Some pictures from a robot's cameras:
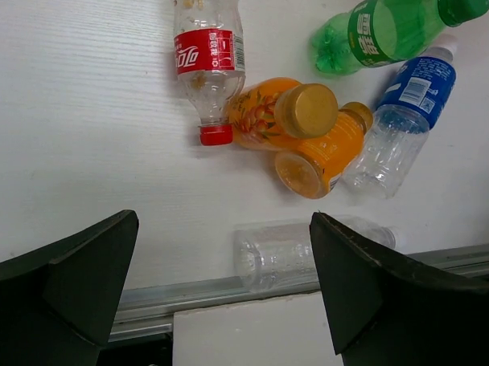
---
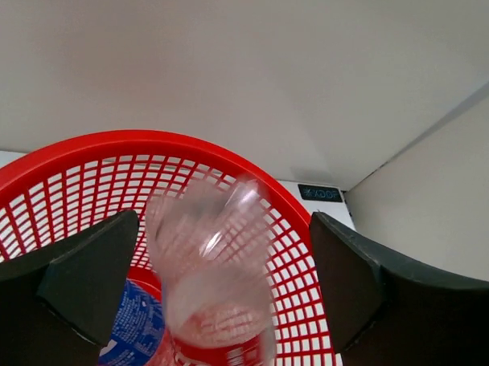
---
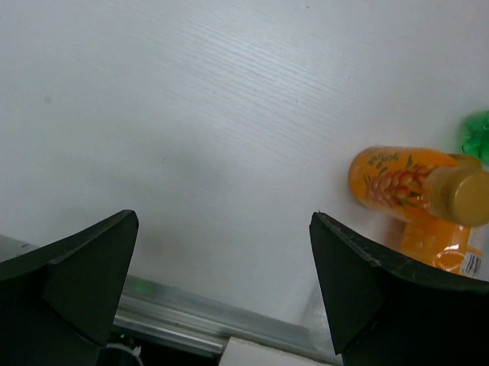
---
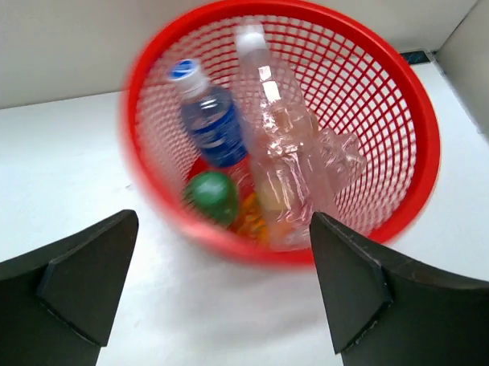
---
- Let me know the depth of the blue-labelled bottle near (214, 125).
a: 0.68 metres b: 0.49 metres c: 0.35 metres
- c
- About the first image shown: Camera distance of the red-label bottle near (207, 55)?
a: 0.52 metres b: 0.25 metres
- b
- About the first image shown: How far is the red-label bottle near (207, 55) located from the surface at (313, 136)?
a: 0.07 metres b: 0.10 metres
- b
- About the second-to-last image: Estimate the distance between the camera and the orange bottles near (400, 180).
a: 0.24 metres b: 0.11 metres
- a
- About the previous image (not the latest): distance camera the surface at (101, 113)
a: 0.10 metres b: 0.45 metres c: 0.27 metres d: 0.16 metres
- c
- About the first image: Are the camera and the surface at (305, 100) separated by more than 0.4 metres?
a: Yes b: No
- b
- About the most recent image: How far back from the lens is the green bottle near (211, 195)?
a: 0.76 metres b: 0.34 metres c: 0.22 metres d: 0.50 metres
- b
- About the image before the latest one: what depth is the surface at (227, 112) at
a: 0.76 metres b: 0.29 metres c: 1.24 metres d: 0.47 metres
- b
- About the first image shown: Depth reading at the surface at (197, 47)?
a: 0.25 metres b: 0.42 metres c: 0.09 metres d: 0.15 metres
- a
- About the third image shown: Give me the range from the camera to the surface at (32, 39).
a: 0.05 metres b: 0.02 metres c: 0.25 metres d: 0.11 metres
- c
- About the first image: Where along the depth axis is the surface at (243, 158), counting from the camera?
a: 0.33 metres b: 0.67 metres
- a
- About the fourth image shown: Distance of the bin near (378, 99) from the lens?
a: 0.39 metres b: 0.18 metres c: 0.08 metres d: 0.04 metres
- a
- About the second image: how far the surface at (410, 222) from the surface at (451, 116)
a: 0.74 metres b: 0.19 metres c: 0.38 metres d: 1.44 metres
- b
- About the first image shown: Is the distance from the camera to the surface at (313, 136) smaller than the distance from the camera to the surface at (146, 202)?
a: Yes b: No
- a
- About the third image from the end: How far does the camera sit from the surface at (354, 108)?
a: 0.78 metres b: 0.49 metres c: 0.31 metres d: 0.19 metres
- b
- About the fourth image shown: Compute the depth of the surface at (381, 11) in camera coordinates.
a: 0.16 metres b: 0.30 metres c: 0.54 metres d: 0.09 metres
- c
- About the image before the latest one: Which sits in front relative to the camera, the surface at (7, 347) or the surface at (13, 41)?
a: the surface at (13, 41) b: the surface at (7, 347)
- b
